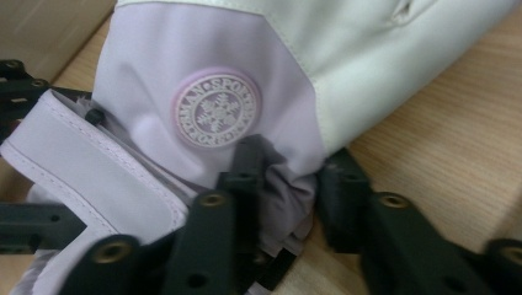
(1) 0.07 m of clearance, enough for the round snowflake badge? Answer yes or no.
Solution: yes
